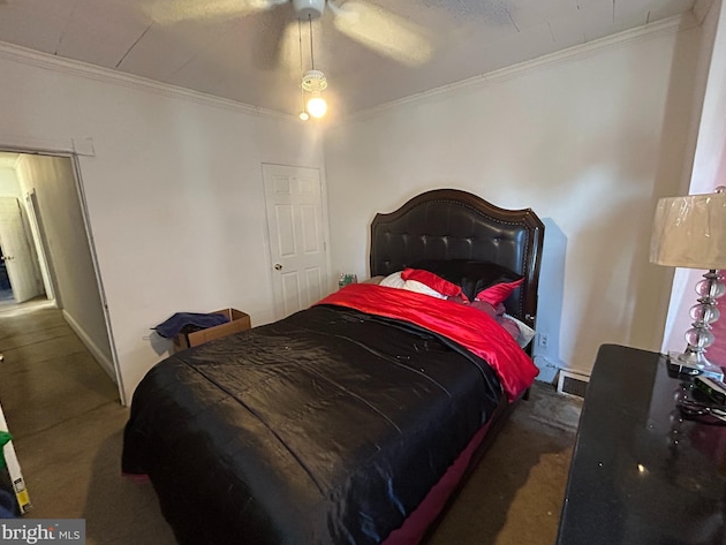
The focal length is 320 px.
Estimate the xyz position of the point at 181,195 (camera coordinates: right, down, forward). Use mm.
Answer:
(-1579, -671, 2792)

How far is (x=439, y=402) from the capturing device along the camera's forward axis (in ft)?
4.63

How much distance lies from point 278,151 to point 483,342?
110 inches

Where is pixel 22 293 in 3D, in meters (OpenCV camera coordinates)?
(-6.27, 0.38, 5.92)

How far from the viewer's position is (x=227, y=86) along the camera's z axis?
8.72 feet

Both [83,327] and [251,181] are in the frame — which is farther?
[83,327]

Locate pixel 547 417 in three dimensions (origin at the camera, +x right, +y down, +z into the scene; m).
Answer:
(1.28, 1.00, 2.21)

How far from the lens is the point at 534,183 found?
8.12 feet

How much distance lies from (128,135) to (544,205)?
324 centimetres

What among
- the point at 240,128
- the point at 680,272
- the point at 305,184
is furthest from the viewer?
the point at 305,184

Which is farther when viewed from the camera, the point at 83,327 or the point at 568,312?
the point at 83,327

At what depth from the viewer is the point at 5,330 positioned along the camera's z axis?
14.6 ft

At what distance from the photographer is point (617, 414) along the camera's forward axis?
1.05 metres

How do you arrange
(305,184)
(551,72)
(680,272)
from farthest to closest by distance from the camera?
(305,184), (551,72), (680,272)

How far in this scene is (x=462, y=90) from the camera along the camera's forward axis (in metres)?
2.69

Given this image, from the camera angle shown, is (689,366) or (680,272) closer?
(689,366)

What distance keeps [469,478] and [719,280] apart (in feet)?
4.82

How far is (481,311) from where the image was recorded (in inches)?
81.6

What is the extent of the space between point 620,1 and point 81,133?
3.44m

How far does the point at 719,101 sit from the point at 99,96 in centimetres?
373

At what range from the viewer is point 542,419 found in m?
2.19

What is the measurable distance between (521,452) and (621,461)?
123 centimetres

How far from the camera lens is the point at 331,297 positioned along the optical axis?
8.79 feet
